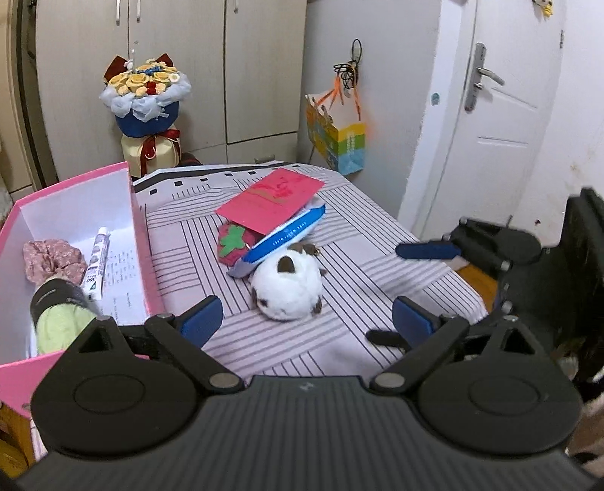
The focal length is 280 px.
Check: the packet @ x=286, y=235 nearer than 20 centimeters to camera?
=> No.
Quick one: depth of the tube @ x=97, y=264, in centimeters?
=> 30.8 centimeters from the camera.
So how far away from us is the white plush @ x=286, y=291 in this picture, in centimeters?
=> Looks like 26.9 centimeters.
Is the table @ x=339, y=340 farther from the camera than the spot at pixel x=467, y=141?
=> No.
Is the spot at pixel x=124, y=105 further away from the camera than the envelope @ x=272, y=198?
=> Yes.
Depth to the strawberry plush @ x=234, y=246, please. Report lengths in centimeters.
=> Approximately 35.1 centimeters.
